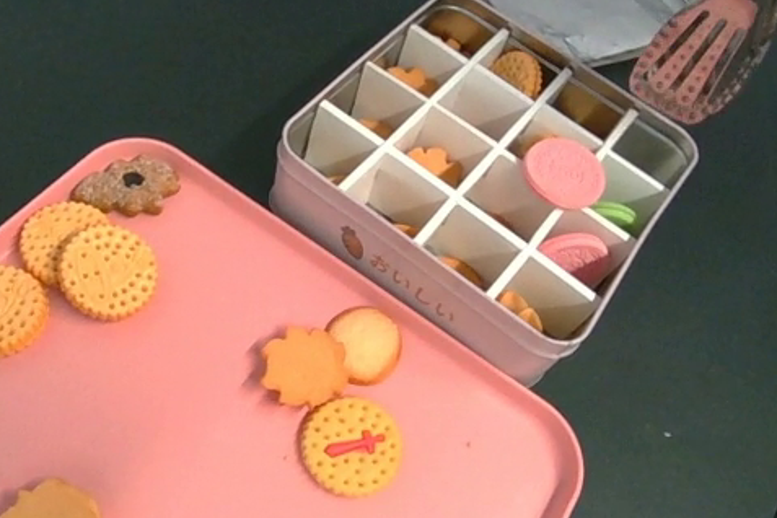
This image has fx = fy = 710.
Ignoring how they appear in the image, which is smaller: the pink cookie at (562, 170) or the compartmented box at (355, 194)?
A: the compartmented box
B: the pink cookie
B
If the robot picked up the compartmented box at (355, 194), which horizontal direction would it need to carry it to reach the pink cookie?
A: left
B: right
B
